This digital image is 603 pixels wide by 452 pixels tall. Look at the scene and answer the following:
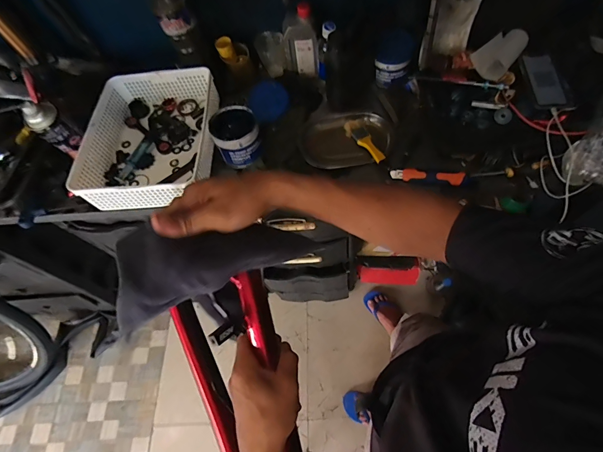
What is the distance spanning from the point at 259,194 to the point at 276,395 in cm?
21.2

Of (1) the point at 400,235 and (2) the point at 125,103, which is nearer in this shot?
(1) the point at 400,235

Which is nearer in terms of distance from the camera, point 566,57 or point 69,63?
point 566,57

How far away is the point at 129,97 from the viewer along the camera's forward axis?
2.904ft

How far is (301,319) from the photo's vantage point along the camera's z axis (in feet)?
4.966

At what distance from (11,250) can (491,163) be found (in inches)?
52.71

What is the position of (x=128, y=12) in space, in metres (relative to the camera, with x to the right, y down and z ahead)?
(-0.384, -0.482, 0.824)

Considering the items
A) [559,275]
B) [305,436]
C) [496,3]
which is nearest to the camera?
[559,275]

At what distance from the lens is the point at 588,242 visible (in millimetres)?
262

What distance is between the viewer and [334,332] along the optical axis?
147.1 cm

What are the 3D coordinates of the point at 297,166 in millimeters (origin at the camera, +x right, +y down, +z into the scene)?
(-5, -132, 761)

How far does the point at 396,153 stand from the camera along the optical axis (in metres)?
0.768

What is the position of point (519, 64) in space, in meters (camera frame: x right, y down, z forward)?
(0.484, -0.359, 0.711)

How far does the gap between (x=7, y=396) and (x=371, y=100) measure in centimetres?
183.9

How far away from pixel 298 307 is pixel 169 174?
0.914m

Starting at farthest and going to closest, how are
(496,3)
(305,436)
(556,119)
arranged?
(305,436) > (496,3) > (556,119)

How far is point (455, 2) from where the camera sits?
0.705 m

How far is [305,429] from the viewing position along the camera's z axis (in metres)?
1.337

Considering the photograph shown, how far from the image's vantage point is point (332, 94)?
0.830m

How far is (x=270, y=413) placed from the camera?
35.5 cm

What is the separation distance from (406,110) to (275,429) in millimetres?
738

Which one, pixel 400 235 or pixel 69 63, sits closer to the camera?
pixel 400 235

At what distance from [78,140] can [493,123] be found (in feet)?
2.889
